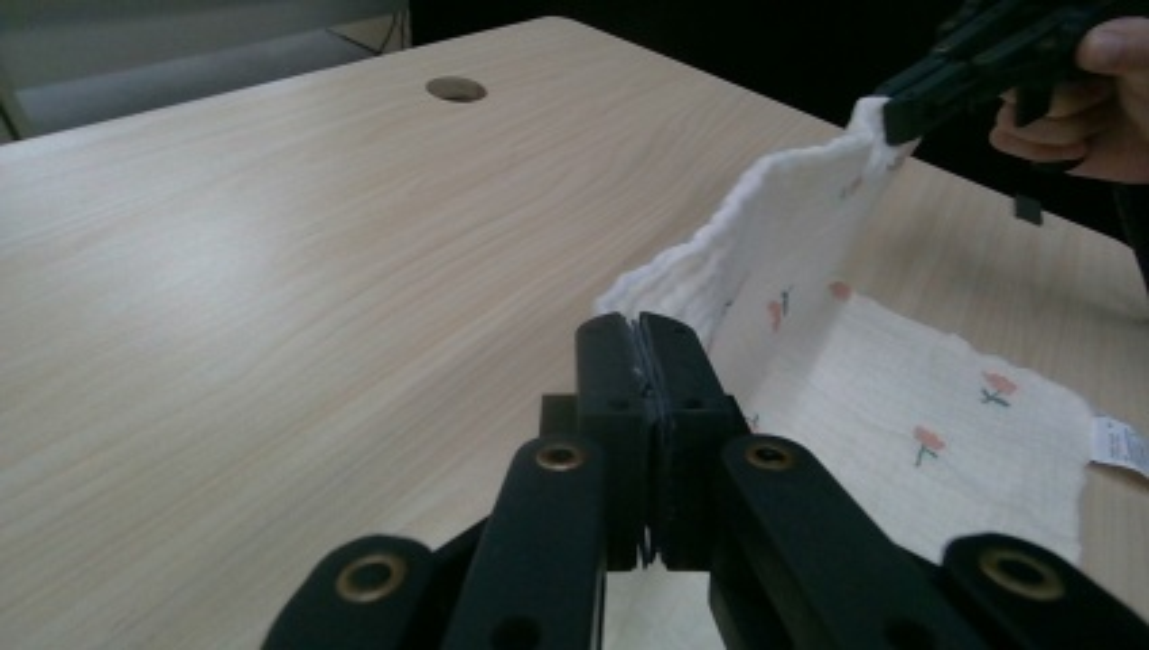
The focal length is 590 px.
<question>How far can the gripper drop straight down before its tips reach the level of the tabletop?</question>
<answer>around 4.9 inches</answer>
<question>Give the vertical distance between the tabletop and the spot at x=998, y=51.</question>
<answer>around 5.6 inches</answer>
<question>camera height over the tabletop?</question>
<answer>around 8.1 inches</answer>
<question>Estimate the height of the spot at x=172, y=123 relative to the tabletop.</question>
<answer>around 0.0 inches</answer>
